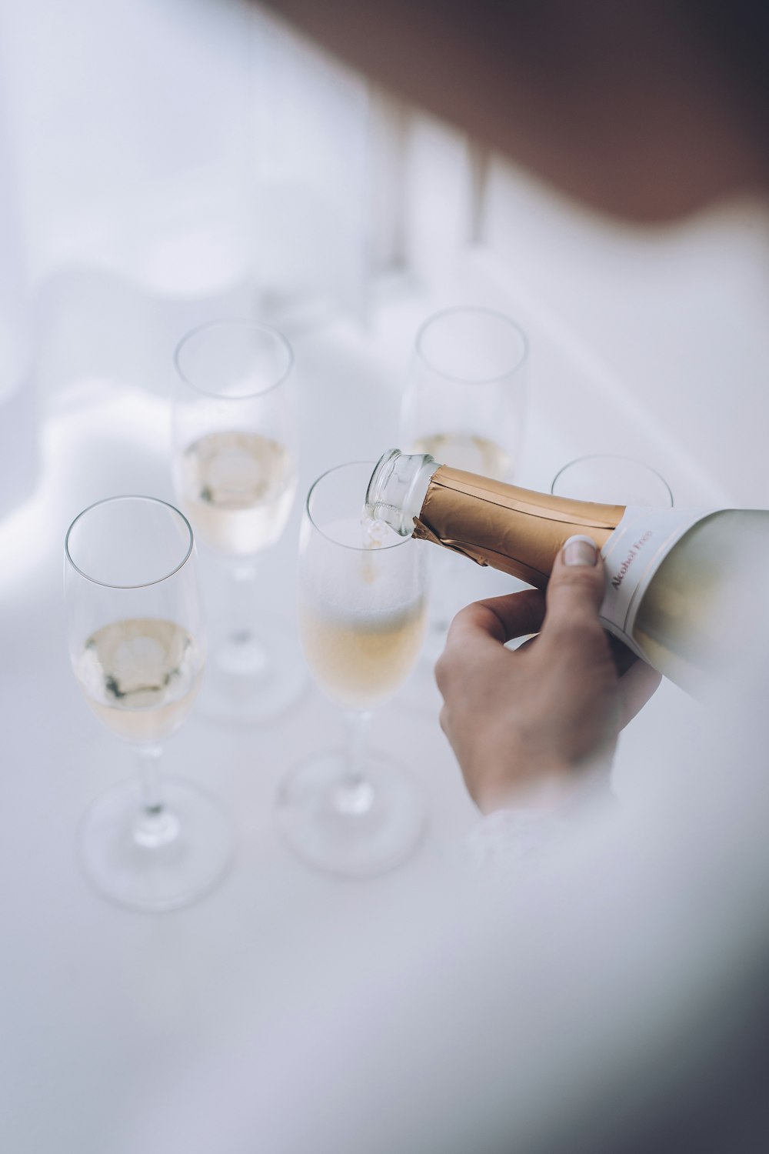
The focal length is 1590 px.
point column 410, row 845 distance from lens ... 73 centimeters
which nearer the glass base at column 154, row 846 vs the gold foil neck wrap ... The gold foil neck wrap
camera range to the champagne glass at column 141, row 697 ... 64 centimeters
camera proximity point column 740, row 270 vs point column 590, row 14 ... Point column 590, row 14
the glass base at column 154, row 846 to the gold foil neck wrap at column 506, row 523 straight line ... 24 centimeters
point column 707, row 298 depth (from camera) ... 78 centimeters
estimated 3D distance, the champagne glass at column 141, row 697 to point column 590, row 14 ... 40 centimeters
